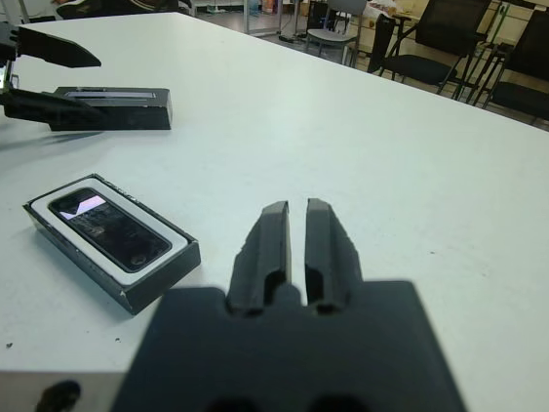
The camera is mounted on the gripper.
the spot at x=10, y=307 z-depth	16.1 cm.
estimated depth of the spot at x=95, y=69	45.8 cm.
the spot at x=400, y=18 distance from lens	211.7 cm.
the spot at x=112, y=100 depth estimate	31.2 cm.
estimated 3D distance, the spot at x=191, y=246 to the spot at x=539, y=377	21.6 cm.
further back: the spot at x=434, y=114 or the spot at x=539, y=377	The spot at x=434, y=114.
